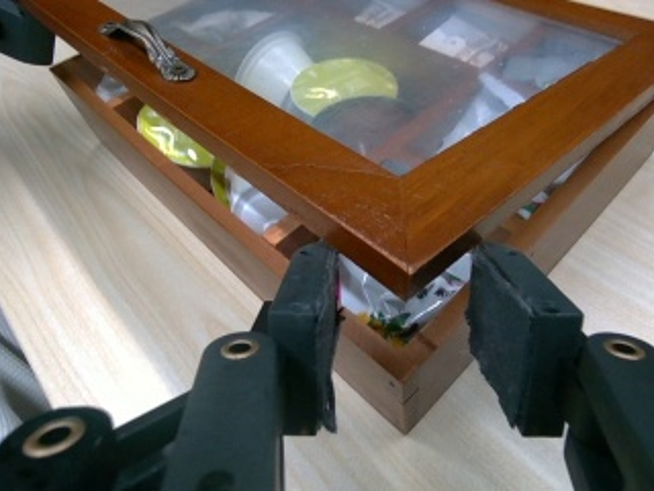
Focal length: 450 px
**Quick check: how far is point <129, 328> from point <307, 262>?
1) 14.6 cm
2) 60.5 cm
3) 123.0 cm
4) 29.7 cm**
1

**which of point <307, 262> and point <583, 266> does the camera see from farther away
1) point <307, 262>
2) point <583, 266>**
2

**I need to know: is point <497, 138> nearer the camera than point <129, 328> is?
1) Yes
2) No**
1

